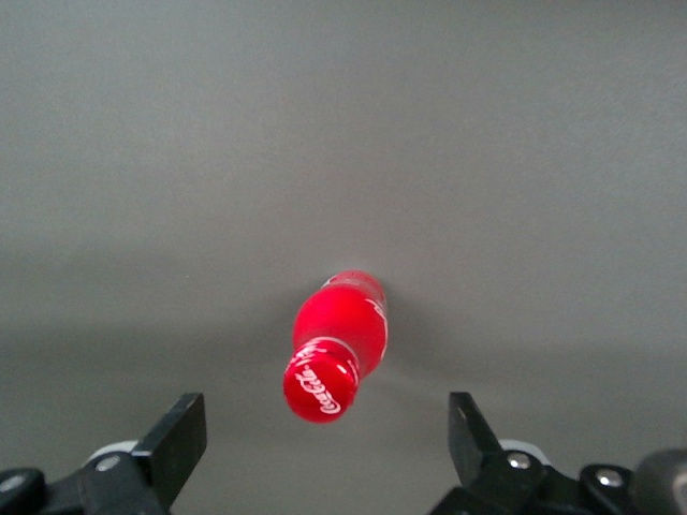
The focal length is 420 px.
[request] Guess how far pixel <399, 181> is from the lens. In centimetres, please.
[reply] 32.5 cm
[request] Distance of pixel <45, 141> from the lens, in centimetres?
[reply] 33.9 cm
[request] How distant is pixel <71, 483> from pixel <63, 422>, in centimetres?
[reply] 32.9 cm
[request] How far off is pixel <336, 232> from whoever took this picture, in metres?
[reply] 0.330 m
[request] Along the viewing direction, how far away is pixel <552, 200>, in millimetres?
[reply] 320 mm
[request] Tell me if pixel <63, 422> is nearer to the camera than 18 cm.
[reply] No
